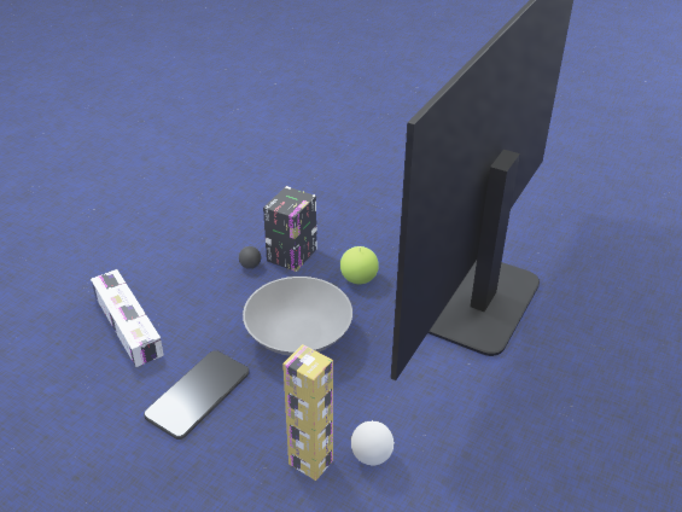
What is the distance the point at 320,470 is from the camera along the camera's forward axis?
1.03 meters

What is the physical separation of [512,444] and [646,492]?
0.17 metres

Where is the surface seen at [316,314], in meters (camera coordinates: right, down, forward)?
(-0.039, 0.095, 1.264)

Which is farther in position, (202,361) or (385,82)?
(385,82)

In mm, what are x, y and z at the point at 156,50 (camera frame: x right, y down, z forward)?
(-503, -561, 2078)

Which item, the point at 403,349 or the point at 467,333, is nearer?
the point at 403,349

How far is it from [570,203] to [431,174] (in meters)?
0.72

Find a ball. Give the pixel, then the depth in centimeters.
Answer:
(372, 443), 101.3 centimeters

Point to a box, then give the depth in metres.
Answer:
(309, 411), 0.945 metres

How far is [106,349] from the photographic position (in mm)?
1207

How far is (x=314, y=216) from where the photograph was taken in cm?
135.2

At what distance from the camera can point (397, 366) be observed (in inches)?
39.79

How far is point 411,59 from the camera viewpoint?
6.661 ft

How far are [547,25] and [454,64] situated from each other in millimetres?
870

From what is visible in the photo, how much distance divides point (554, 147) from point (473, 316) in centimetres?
59.5

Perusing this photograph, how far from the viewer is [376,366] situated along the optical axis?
1.19 meters

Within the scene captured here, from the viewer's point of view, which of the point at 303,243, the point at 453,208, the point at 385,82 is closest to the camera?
the point at 453,208

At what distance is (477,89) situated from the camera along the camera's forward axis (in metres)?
0.94

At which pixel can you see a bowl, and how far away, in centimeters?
(297, 314), 126.6 centimeters

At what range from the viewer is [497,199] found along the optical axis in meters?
1.13
